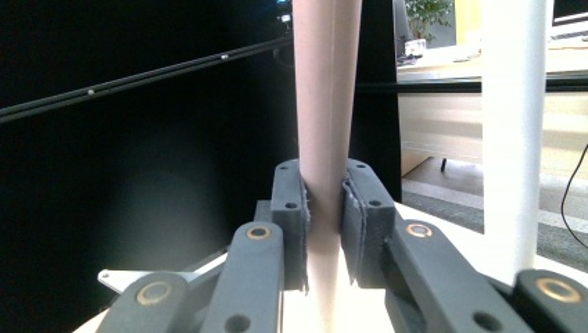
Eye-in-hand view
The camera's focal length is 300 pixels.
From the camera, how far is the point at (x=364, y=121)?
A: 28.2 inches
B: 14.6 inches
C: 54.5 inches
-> C
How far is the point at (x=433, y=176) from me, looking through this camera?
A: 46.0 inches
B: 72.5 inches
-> B
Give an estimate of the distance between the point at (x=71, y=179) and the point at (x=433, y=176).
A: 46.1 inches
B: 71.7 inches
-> B
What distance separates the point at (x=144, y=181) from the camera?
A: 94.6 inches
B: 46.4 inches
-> B
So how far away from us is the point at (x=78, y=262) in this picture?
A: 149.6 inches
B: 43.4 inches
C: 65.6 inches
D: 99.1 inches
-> B
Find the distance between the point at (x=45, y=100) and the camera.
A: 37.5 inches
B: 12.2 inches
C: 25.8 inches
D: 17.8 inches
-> A
